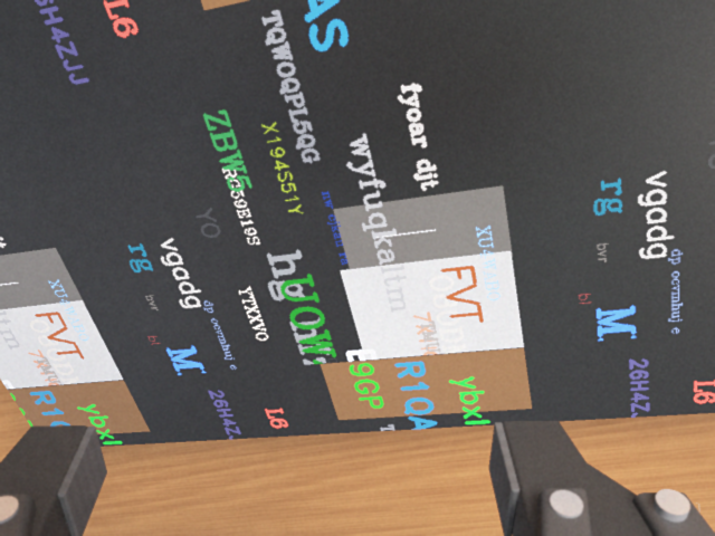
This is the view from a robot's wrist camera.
Question: Report the depth value at the book at pixel (x=354, y=213).
(A) 12.4 in
(B) 6.9 in
Answer: B

Question: What's the distance to the spot at pixel (x=485, y=229) from the camera position?
(A) 10.5 in
(B) 6.8 in
Answer: B

Question: Which of the spot at pixel (x=221, y=212) and the spot at pixel (x=702, y=178) is at the greater distance from the camera?
(A) the spot at pixel (x=221, y=212)
(B) the spot at pixel (x=702, y=178)
Answer: A

Question: Depth check: which is nearer the camera, the spot at pixel (x=22, y=2) or the spot at pixel (x=440, y=332)?
(A) the spot at pixel (x=440, y=332)
(B) the spot at pixel (x=22, y=2)
Answer: B

Question: how far apart the book at pixel (x=354, y=213) and the spot at pixel (x=440, y=332)
(A) 1.7 in
(B) 1.0 in
(C) 0.6 in
Answer: A

